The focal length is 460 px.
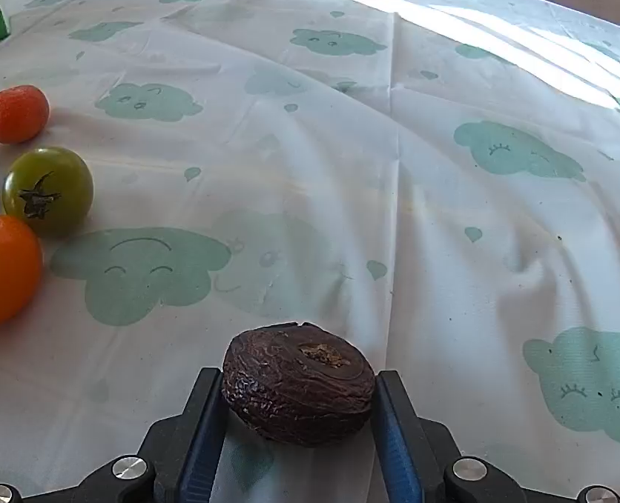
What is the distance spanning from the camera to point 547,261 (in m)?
0.163

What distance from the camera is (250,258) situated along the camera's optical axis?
16.0 cm

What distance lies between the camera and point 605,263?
0.162m

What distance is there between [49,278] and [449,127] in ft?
0.645

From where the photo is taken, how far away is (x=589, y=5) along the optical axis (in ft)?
1.909

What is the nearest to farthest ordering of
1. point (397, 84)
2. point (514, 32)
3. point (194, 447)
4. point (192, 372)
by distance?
point (194, 447)
point (192, 372)
point (397, 84)
point (514, 32)

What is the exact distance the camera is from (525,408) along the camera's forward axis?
124 millimetres

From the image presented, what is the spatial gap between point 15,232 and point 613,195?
10.40 inches

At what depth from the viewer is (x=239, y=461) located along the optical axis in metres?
0.112

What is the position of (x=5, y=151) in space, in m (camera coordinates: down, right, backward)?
(-0.056, -0.165, -0.204)

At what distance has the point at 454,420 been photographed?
12.1 centimetres

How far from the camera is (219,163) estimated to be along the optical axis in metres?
0.196

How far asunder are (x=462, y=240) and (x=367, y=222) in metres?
0.037

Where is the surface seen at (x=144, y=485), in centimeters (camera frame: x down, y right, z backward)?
(4.3, -3.0, -7.2)

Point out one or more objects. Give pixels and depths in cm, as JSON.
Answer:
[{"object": "wrinkled dark fruit", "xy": [298, 392], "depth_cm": 10.2}]

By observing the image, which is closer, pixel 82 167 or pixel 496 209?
pixel 82 167

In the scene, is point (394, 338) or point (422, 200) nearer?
point (394, 338)

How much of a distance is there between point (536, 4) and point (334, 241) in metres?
0.457
